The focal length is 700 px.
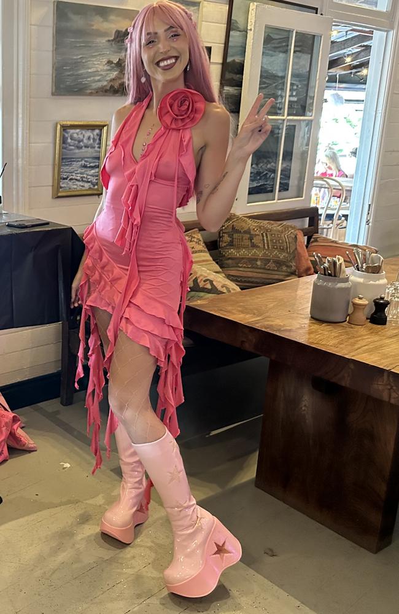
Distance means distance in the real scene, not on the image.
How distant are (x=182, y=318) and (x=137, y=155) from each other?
1.96ft

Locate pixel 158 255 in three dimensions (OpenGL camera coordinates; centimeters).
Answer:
(-14, 18, -242)

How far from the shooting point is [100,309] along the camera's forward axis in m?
2.53

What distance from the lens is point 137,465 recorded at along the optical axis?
269 cm

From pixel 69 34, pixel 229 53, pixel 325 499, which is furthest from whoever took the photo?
pixel 229 53

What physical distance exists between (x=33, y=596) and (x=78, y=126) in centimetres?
232

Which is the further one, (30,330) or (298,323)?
(30,330)

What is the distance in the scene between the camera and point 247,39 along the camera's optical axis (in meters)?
4.39

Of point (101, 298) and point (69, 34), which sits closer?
point (101, 298)

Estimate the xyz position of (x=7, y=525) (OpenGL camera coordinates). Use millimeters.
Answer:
(-749, -850, -2732)

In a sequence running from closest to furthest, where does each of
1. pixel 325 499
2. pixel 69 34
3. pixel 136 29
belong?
1. pixel 136 29
2. pixel 325 499
3. pixel 69 34

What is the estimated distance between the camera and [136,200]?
7.66 feet

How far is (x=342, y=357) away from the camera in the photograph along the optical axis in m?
2.39

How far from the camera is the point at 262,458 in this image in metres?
3.11

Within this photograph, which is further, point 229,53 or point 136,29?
point 229,53

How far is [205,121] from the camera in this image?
2.36 m

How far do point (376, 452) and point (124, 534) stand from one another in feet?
3.31

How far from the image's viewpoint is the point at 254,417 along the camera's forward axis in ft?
12.8

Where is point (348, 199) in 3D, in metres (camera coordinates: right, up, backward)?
(1.89, 1.36, -8.91)

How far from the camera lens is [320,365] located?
246cm

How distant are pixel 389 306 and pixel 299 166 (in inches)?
99.2

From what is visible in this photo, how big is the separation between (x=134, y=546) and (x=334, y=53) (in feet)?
23.2

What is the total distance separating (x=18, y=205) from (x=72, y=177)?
0.35 metres
